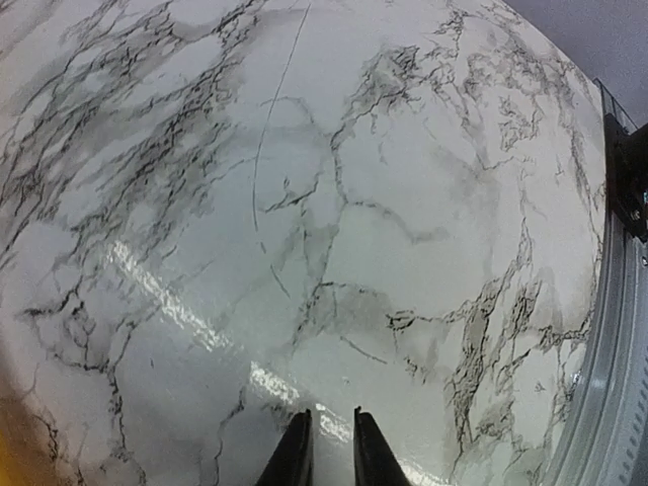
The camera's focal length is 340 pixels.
In camera coordinates, point (x=558, y=360) has a depth of 0.161 m.
The distance from the camera to point (x=73, y=20) is 0.147 m.
In camera coordinates, point (x=561, y=196) has a depth of 0.212 m.
The depth at point (x=393, y=84) is 0.195 m.
In this image, the depth of point (x=570, y=172) is roughly 0.230 m.
From the lens, point (x=419, y=436) is about 0.126 m away.
